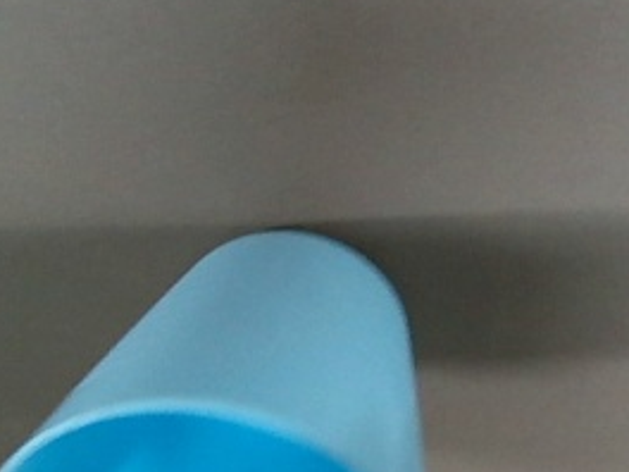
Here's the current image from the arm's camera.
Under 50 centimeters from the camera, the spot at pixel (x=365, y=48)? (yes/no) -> Yes
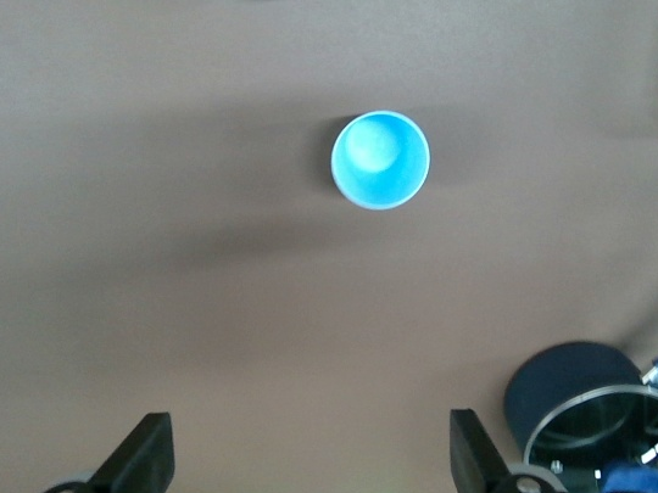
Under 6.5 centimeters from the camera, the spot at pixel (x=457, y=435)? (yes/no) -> No
